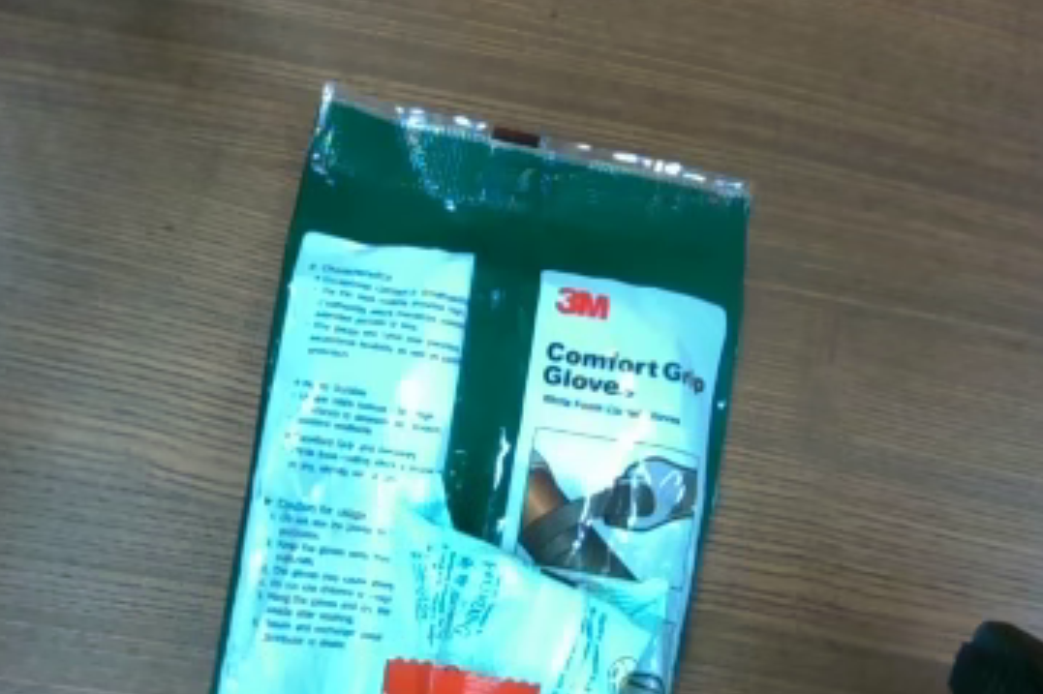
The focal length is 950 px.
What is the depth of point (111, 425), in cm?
26.6
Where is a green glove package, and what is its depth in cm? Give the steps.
Location: (492, 422)
Opposite edges: (253, 476), (697, 551)
Span in the image = √((697 − 253)² + (551 − 476)²) = 450 px
Physical span ≈ 12.6 cm
Distance = focal length × physical span / span in the image = 950 × 12.6 / 450 = 26.6 cm
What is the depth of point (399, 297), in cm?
27.1
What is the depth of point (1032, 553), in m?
0.299
